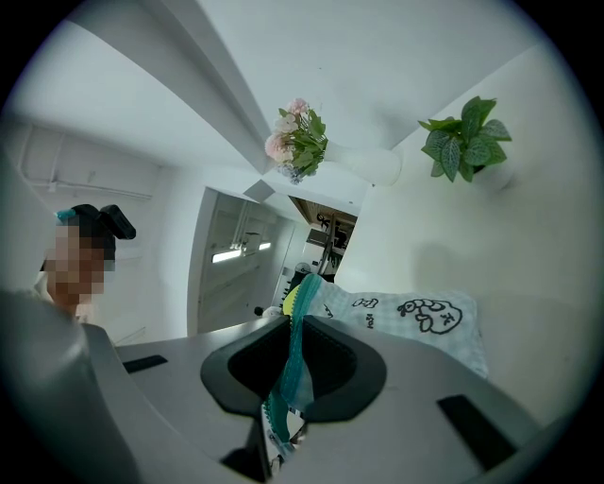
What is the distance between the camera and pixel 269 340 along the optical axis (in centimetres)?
7.6

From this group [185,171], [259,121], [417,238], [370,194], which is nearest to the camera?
[417,238]

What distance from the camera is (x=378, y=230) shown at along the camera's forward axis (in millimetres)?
368

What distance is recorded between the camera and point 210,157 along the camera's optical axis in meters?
0.865

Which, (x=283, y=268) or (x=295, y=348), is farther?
(x=283, y=268)

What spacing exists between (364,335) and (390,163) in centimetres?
39.3

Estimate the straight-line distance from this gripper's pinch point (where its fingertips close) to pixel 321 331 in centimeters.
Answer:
3.4

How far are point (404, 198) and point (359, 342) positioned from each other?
324mm

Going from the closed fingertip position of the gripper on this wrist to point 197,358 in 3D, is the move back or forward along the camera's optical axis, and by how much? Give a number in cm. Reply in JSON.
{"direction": "back", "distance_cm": 6.1}

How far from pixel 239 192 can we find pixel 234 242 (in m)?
2.809

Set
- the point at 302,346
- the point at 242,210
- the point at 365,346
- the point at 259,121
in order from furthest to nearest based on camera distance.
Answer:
the point at 242,210
the point at 259,121
the point at 302,346
the point at 365,346

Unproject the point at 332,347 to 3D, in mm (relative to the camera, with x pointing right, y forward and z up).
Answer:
(19, 70, -58)

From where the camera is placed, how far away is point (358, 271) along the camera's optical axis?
0.432 meters

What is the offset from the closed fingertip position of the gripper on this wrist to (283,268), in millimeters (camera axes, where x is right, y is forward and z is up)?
(-482, 4468, -704)

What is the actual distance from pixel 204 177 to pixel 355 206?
4.716 feet

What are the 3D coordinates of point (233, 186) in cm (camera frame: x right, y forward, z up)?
(-57.5, 114.7, 52.1)

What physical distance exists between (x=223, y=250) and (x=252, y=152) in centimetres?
314.8

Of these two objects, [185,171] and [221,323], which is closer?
[185,171]

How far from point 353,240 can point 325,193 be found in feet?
1.870

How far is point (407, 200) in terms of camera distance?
9.94 inches

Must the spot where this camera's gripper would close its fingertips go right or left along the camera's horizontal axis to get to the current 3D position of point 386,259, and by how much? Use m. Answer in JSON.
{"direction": "right", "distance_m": 0.199}

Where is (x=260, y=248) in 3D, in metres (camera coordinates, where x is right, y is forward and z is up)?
(-1.266, 4.700, -0.085)

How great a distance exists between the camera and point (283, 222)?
178.31 inches

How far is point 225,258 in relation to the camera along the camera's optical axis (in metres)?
3.417

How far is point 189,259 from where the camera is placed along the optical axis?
1374 millimetres

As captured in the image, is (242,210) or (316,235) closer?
(316,235)

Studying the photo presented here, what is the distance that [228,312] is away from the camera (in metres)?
4.168
